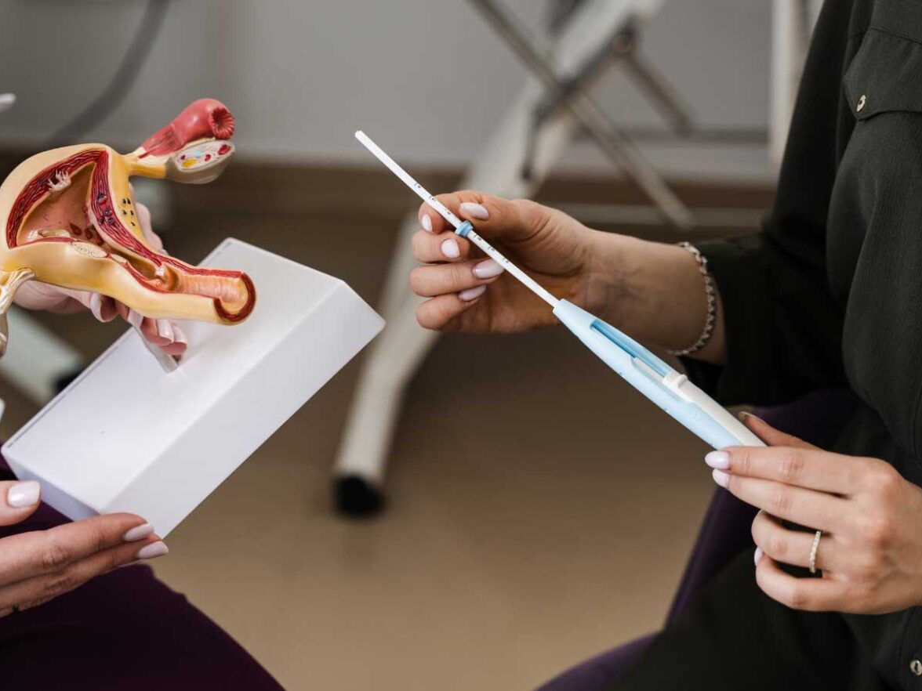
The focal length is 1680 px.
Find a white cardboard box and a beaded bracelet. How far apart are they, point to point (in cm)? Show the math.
White cardboard box: pixel (194, 401), depth ≈ 78.7 cm
Beaded bracelet: pixel (710, 304), depth ≈ 89.6 cm
Difference across the image ≈ 26.6 cm
Depth difference = 89.6 - 78.7 = 10.9 cm
Total distance = √(difference across the image² + depth difference²) = √(26.6² + 10.9²) = 28.7 cm
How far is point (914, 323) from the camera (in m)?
0.789
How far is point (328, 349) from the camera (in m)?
0.813
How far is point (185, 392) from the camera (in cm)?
79.7
